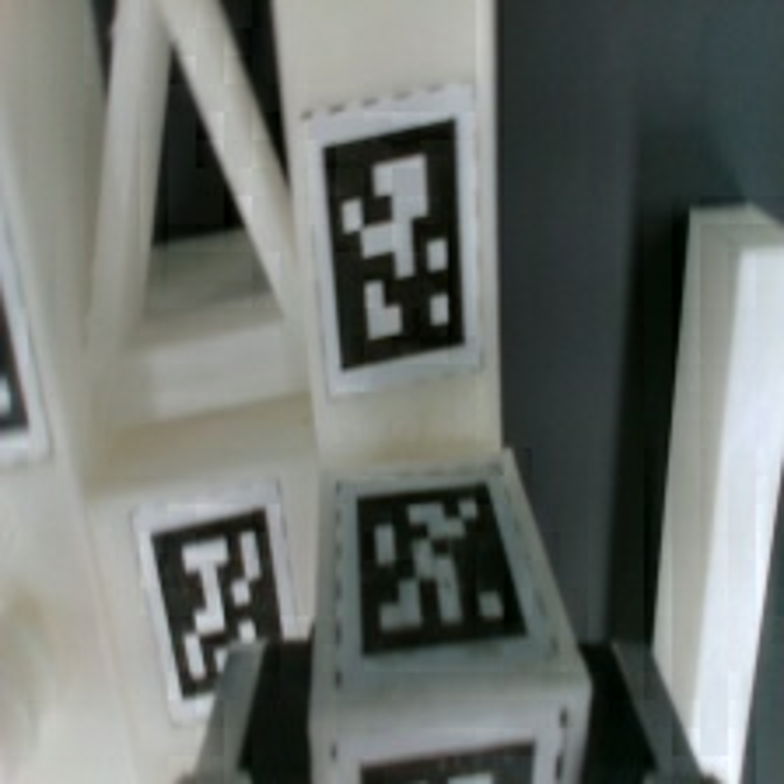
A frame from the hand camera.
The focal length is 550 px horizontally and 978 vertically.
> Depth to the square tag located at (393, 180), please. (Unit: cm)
11.4 cm
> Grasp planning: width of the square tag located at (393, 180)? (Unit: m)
0.033 m
